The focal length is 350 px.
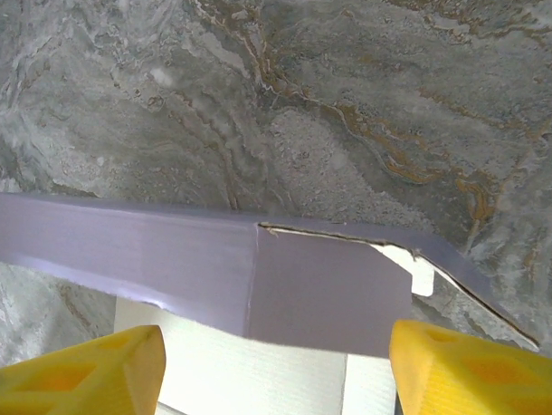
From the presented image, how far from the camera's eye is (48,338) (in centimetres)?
40.4

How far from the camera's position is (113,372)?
67 mm

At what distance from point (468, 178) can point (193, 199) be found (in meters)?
0.216

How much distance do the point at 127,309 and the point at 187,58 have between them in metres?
0.248

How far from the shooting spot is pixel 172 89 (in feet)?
1.094

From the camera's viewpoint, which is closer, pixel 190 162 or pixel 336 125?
pixel 336 125

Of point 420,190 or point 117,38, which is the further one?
point 117,38

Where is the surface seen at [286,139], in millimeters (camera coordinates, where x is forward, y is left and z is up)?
(276, -8, 53)

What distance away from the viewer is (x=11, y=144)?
0.460m

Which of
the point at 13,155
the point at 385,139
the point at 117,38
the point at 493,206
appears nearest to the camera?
the point at 493,206

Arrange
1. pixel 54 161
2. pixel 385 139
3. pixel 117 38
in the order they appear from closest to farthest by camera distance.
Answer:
pixel 385 139
pixel 117 38
pixel 54 161

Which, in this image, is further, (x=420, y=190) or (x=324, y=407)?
(x=324, y=407)

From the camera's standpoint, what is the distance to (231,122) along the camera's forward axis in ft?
0.987

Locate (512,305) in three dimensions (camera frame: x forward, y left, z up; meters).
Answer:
(0.204, -0.137, -0.057)

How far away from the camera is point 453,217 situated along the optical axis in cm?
22.0

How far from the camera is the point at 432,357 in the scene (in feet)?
0.234

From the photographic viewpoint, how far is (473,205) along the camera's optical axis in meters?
0.215

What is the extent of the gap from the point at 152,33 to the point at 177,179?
0.154m

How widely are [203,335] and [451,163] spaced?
0.235 m

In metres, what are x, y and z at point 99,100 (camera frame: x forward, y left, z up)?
(0.382, 0.194, 0.117)

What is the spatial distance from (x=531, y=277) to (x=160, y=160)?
11.87 inches

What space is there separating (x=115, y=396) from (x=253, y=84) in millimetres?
264

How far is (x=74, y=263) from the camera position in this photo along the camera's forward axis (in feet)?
0.550
